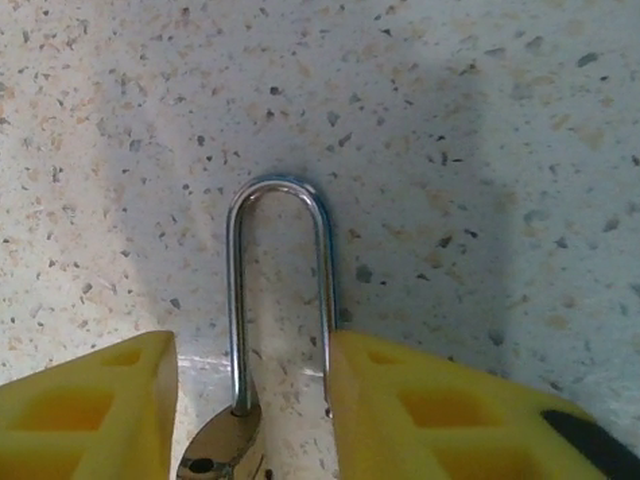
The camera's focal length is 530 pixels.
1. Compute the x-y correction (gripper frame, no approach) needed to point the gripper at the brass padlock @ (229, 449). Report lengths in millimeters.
Depth aside, aligning with the brass padlock @ (229, 449) needs a move of 4 mm to the left and 27 mm down.
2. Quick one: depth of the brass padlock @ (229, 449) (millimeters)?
The distance from the camera to the brass padlock @ (229, 449) is 106 mm.
